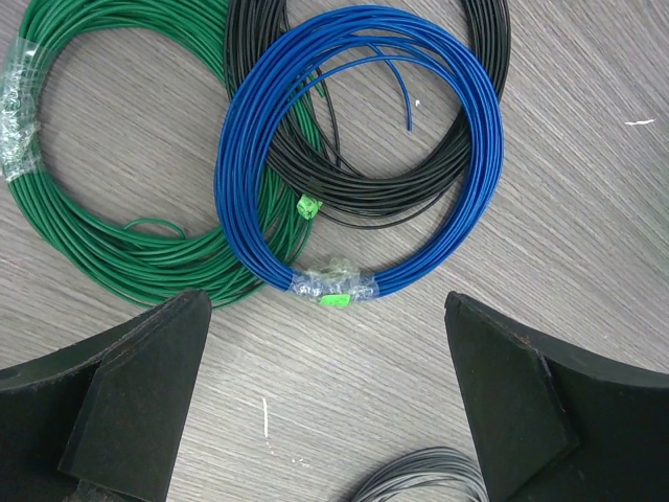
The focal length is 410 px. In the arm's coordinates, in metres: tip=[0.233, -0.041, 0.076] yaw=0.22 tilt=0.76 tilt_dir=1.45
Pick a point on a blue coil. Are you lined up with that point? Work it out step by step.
Blue coil: pixel (279, 77)
Where the gripper would land, going straight down: (296, 275)
Error right in the picture ≈ -0.007 m
Error up in the picture ≈ 0.087 m
Picture right, in the arm's axes = (cos(yaw), sin(yaw)) = (cos(0.22), sin(0.22)) = (0.976, 0.218)
Picture up, in the arm's axes = (-sin(yaw), cos(yaw)) = (-0.218, 0.976)
Move = error right * picture right + error up * picture up = -0.007 * (0.976, 0.218) + 0.087 * (-0.218, 0.976) = (-0.026, 0.083) m
Target = tip + move = (0.233, -0.041) + (-0.026, 0.083) = (0.207, 0.042) m
Length of the move = sqrt((-0.026)^2 + 0.083^2) = 0.087 m
Lined up (within 0.02 m)? 0.087 >= 0.02, so no
